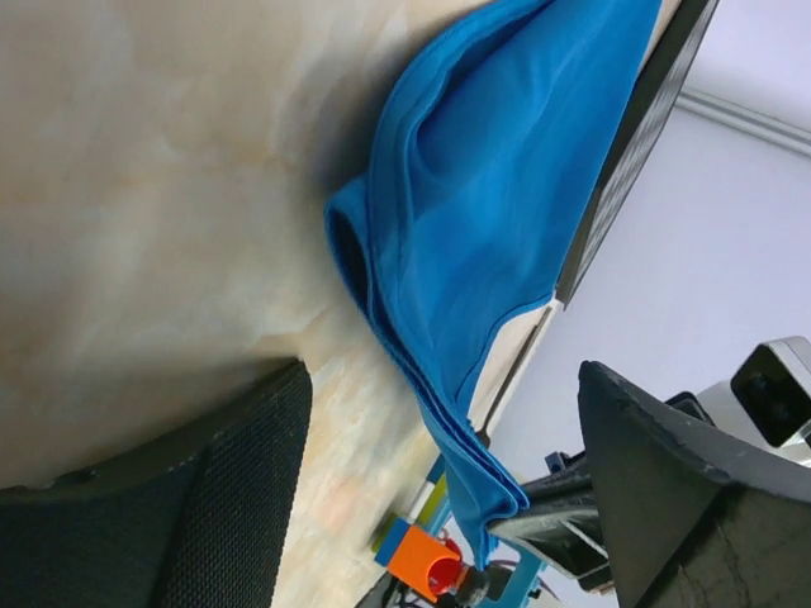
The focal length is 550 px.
**What advance is still needed to bring the fingertips level with the cloth near (451, 224) in centimeters? A rough figure will do.**
~5 cm

